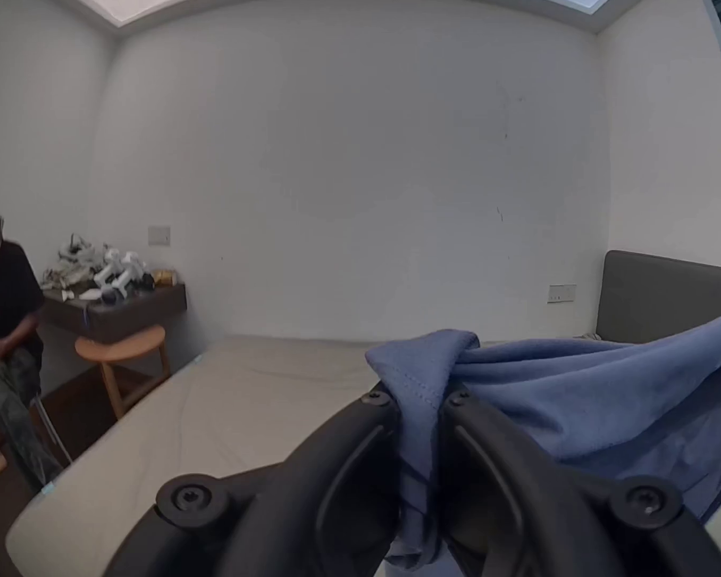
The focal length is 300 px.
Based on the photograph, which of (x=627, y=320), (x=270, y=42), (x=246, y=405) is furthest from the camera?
(x=270, y=42)

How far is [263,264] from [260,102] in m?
0.80

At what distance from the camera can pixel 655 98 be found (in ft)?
2.33

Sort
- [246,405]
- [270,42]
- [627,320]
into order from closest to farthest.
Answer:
[246,405], [627,320], [270,42]

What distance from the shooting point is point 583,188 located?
1.20m

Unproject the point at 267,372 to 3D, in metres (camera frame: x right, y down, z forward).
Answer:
(-0.379, 0.341, 1.175)

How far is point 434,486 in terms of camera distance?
0.09 meters

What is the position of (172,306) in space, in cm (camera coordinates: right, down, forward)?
(-98.5, 12.2, 140.6)

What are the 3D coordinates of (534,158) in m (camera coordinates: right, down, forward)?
(0.832, -0.624, 1.200)

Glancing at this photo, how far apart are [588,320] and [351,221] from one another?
139.1 cm

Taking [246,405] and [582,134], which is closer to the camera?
[246,405]

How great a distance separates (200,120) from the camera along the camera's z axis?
51.75 inches

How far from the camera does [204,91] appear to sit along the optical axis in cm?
127.9

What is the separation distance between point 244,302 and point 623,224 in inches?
78.78

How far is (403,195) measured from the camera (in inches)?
51.44

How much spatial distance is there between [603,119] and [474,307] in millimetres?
1299

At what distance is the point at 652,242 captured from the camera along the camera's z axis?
0.92 m

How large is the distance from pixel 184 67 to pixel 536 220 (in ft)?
6.99

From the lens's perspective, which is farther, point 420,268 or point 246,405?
point 420,268

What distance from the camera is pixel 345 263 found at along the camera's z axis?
140.1 cm

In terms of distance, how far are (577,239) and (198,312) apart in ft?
6.78

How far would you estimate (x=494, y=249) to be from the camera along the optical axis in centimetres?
132.2
